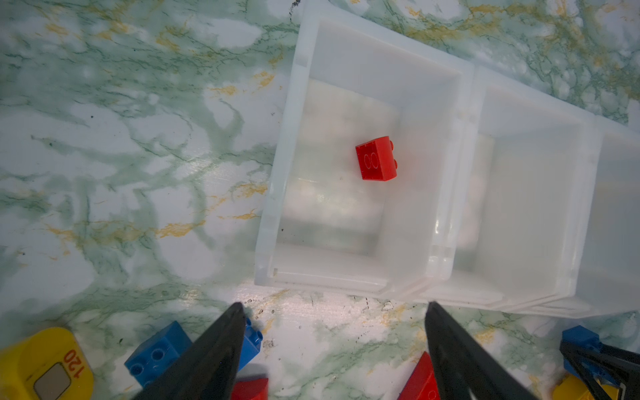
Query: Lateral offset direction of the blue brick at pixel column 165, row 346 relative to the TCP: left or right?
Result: Left
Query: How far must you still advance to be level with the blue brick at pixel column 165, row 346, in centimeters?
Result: 4.2 cm
